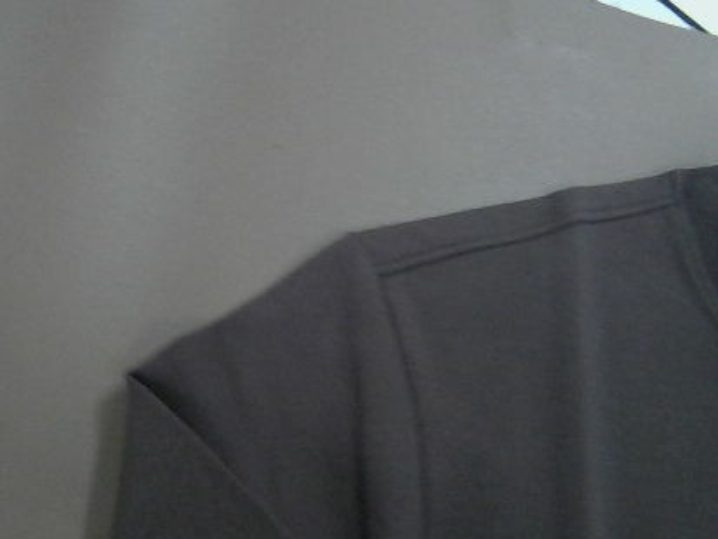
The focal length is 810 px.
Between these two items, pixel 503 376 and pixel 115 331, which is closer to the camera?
pixel 115 331

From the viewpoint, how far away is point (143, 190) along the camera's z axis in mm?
255

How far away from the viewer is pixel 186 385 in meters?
0.229

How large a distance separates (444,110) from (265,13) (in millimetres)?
76

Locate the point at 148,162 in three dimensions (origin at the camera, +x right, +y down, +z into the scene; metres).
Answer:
(-0.068, -0.035, 0.260)

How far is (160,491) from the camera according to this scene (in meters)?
0.211

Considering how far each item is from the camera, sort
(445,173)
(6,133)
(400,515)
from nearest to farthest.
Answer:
(400,515)
(6,133)
(445,173)

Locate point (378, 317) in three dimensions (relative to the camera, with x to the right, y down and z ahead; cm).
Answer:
(0.6, 1.5, 25.8)

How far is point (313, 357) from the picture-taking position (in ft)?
0.805

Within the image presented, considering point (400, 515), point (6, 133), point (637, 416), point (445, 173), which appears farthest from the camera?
point (445, 173)

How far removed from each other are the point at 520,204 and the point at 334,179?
0.069 m

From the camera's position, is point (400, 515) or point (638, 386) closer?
point (400, 515)

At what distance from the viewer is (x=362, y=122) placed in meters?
0.292

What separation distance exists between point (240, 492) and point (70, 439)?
49 millimetres

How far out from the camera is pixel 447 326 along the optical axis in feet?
0.873

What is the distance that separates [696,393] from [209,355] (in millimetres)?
166

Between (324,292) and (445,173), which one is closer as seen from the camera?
(324,292)

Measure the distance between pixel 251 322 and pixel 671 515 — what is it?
14.5 centimetres

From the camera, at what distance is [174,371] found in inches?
9.06

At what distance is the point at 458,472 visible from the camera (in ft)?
0.798

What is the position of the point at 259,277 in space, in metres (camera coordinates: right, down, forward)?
(-0.031, 0.002, 0.253)

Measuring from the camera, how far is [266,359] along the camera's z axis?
241mm

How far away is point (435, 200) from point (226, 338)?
0.302 feet
